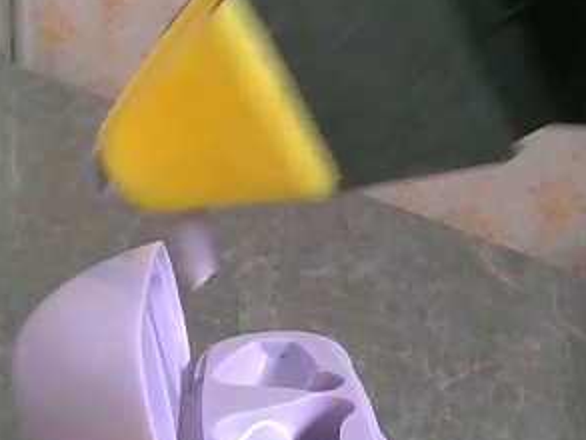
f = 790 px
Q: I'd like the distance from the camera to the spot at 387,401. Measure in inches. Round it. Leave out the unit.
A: 21
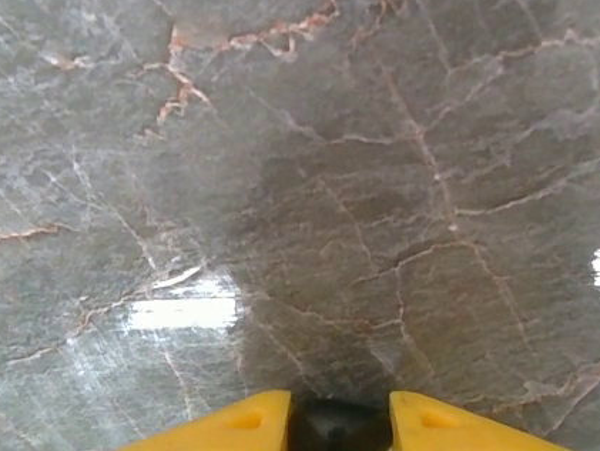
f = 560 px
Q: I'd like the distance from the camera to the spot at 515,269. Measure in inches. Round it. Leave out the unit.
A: 3
